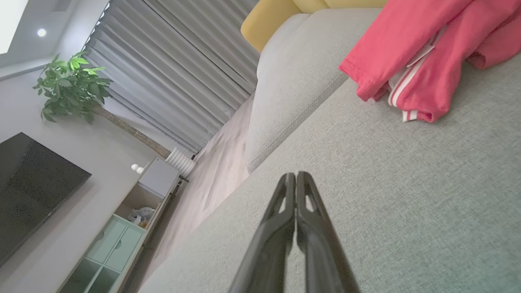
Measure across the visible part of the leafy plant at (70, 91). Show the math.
Physical size ≈ 75.0 cm
Edge pixels: (49, 120), (89, 65)
Size in pixels = √((89 - 49)² + (120 - 65)²) = 68 px
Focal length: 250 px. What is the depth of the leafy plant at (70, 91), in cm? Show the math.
Distance = focal length · physical size / size in pixels = 250 · 75.0 / 68 = 275.7 cm
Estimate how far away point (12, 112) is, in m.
2.343
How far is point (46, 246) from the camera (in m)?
1.874
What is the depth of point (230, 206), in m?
0.430
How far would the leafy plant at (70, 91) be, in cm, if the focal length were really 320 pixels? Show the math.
Distance = focal length · physical size / size in pixels = 320 · 75.0 / 68 = 352.9 cm
